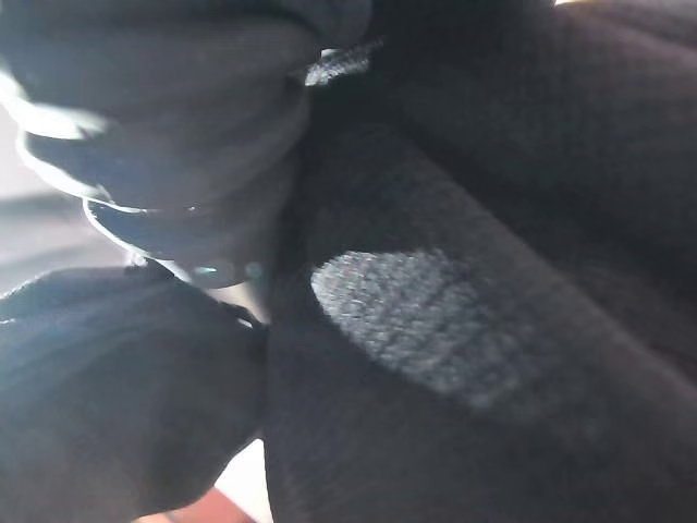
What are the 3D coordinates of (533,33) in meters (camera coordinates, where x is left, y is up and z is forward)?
(-0.033, 0.041, 0.057)

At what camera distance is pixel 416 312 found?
6.4 cm

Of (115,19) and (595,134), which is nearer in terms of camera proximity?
(115,19)

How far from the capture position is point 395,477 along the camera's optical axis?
59mm

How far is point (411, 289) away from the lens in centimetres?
6.5

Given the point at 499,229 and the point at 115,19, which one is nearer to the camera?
the point at 115,19

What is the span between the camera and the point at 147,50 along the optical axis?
1.67 inches

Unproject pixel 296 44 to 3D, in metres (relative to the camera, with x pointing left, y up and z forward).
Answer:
(0.005, 0.034, 0.051)

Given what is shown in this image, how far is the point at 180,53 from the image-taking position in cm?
4.4

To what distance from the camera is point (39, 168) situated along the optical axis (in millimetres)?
63

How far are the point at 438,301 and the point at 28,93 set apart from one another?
0.067 metres

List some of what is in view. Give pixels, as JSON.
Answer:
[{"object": "dark cloth", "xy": [457, 328]}]

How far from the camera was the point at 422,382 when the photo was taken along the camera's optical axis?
6.0 cm

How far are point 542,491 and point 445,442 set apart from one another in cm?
1.4

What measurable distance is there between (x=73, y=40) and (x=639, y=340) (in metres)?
0.084

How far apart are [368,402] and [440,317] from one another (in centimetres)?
2.1

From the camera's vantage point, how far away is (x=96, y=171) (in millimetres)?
53
